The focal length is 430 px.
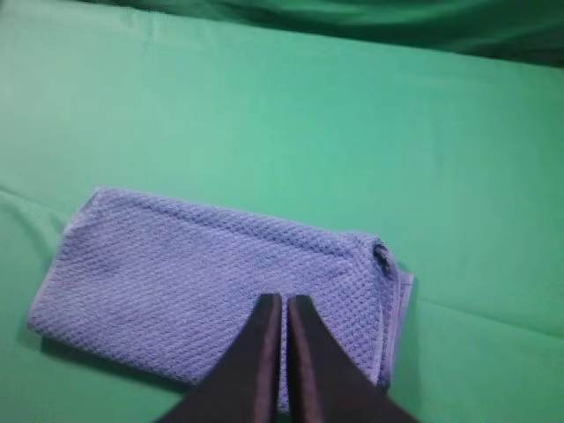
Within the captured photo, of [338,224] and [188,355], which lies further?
[338,224]

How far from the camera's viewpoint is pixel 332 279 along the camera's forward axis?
1.588 ft

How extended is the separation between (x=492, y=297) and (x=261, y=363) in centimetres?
46.0

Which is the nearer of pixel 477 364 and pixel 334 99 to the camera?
pixel 477 364

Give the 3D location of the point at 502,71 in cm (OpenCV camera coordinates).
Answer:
(29.9, -17.4, 59.3)

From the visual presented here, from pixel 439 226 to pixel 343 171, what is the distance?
0.446ft

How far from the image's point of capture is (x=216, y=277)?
50.9 cm

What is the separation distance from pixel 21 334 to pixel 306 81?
0.504m

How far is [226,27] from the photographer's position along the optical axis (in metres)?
0.717

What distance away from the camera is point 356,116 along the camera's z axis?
599mm

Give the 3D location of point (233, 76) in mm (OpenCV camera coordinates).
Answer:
(-74, -191, 669)

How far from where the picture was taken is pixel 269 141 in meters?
0.606

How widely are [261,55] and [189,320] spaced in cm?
41.4

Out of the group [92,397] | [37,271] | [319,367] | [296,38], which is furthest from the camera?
[296,38]

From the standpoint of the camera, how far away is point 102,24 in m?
0.766

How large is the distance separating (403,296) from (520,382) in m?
0.135

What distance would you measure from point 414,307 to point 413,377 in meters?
0.071

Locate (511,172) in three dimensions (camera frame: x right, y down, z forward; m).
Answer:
(0.278, -0.034, 0.530)

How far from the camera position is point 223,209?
54.0cm

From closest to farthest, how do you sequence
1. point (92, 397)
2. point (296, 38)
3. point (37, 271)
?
point (92, 397), point (37, 271), point (296, 38)

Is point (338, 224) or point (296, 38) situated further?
point (296, 38)

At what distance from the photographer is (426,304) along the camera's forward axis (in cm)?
48.0

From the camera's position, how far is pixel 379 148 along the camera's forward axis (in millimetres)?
573
